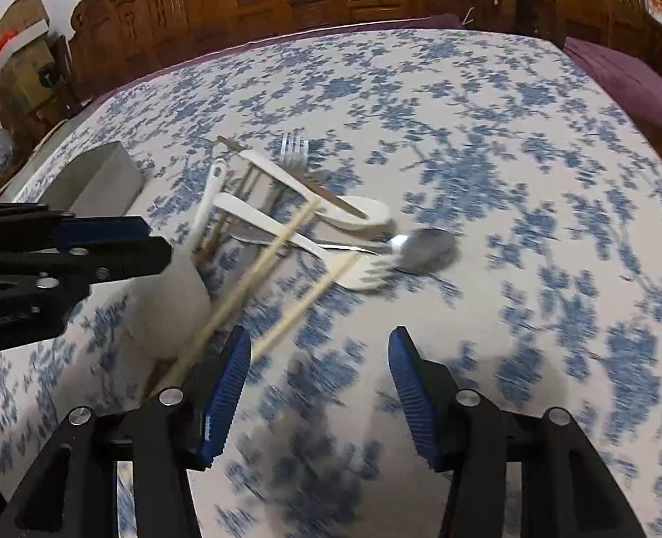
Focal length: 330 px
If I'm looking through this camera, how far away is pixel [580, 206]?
18 cm

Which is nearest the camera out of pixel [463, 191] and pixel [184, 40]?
Pixel [463, 191]

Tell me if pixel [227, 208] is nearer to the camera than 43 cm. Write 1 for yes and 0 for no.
1

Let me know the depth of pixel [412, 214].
21 cm

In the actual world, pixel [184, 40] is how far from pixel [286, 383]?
155 cm

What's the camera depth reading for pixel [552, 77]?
30 cm

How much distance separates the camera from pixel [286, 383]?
16 cm

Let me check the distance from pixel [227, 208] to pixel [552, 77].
44 cm

